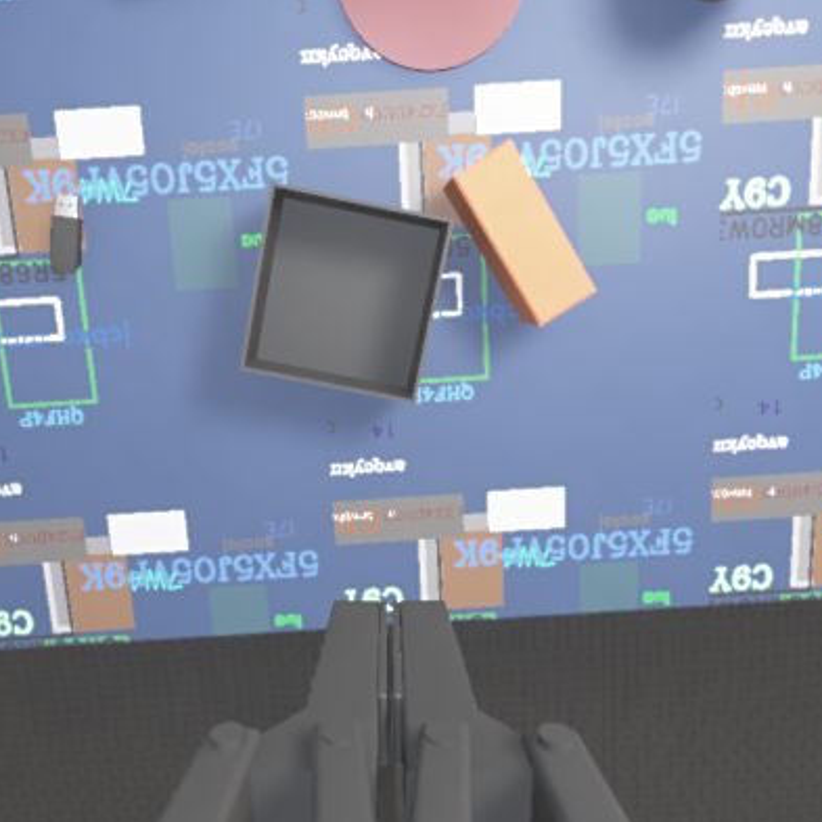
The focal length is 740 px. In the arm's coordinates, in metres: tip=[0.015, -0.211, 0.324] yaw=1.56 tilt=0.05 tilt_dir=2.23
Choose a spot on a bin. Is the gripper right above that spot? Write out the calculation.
Bin: pixel (344, 291)
Going straight down, the gripper lands at: (368, 399)
Error right in the picture ≈ -0.014 m
Error up in the picture ≈ 0.065 m
Picture right, in the arm's axes = (cos(yaw), sin(yaw)) = (cos(1.56), sin(1.56)) = (0.011, 1.000)
Picture up, in the arm's axes = (-sin(yaw), cos(yaw)) = (-1.000, 0.011)
Move = error right × picture right + error up × picture up = -0.014 × (0.011, 1.000) + 0.065 × (-1.000, 0.011) = (-0.065, -0.013) m
Goal = tip + move = (0.015, -0.211) + (-0.065, -0.013) = (-0.050, -0.224) m
Distance to move = √((-0.065)² + (-0.013)²) = 0.066 m
Lined up (within 0.02 m)? 0.066 ≥ 0.02, so no
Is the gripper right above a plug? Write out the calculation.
Plug: pixel (65, 235)
Going straight down, the gripper lands at: (368, 399)
Error right in the picture ≈ -0.172 m
Error up in the picture ≈ 0.098 m
Picture right, in the arm's axes = (cos(yaw), sin(yaw)) = (cos(1.56), sin(1.56)) = (0.011, 1.000)
Picture up, in the arm's axes = (-sin(yaw), cos(yaw)) = (-1.000, 0.011)
Move = error right × picture right + error up × picture up = -0.172 × (0.011, 1.000) + 0.098 × (-1.000, 0.011) = (-0.100, -0.171) m
Goal = tip + move = (0.015, -0.211) + (-0.100, -0.171) = (-0.085, -0.382) m
Distance to move = √((-0.100)² + (-0.171)²) = 0.198 m
Lined up (within 0.02 m)? 0.198 ≥ 0.02, so no
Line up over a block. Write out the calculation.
Block: pixel (517, 235)
Going straight down, the gripper lands at: (368, 399)
Error right in the picture ≈ 0.079 m
Error up in the picture ≈ 0.093 m
Picture right, in the arm's axes = (cos(yaw), sin(yaw)) = (cos(1.56), sin(1.56)) = (0.011, 1.000)
Picture up, in the arm's axes = (-sin(yaw), cos(yaw)) = (-1.000, 0.011)
Move = error right × picture right + error up × picture up = 0.079 × (0.011, 1.000) + 0.093 × (-1.000, 0.011) = (-0.092, 0.080) m
Goal = tip + move = (0.015, -0.211) + (-0.092, 0.080) = (-0.077, -0.131) m
Distance to move = √((-0.092)² + 0.080²) = 0.122 m
Already lined up (within 0.02 m)? 0.122 ≥ 0.02, so no
